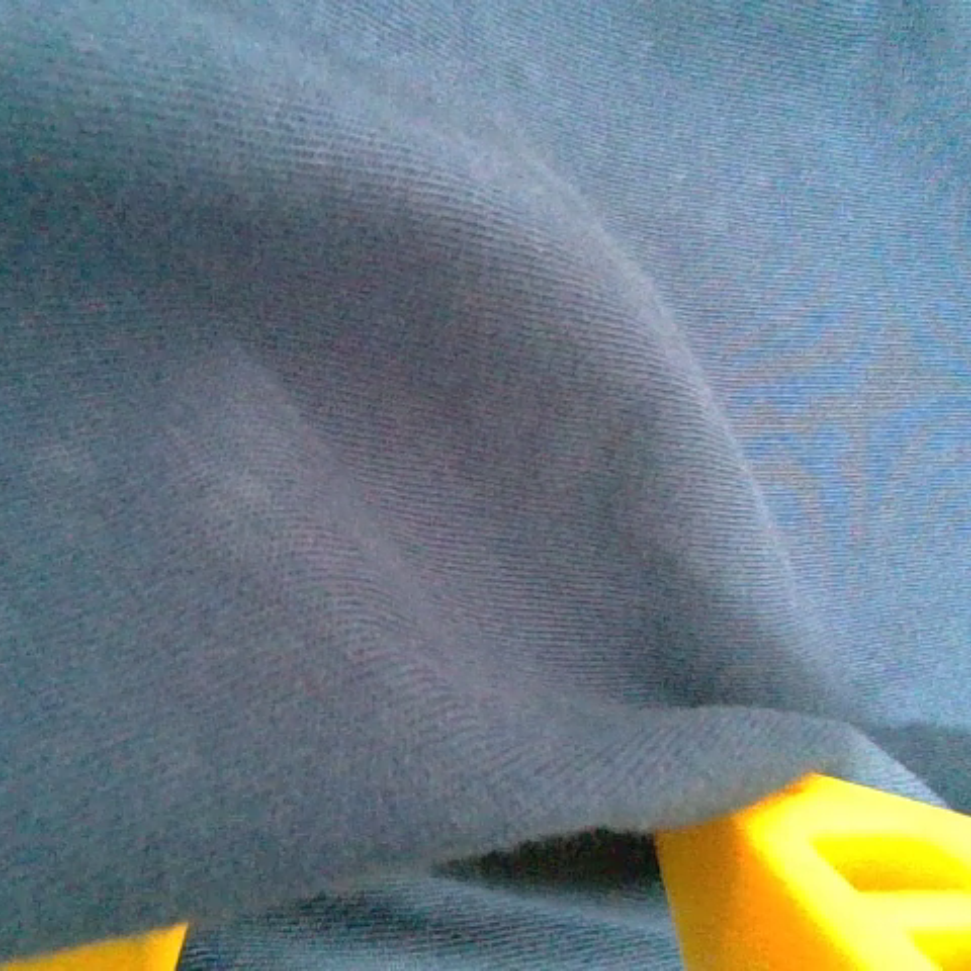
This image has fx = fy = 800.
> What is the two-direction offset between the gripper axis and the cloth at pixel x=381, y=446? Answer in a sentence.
The in-plane displacement from the gripper axis to the cloth at pixel x=381, y=446 amounts to 0.5cm left and 3.8cm up.
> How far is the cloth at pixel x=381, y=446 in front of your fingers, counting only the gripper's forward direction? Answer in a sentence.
For the fingertips to be even with the cloth at pixel x=381, y=446, the arm must advance 1.3cm.
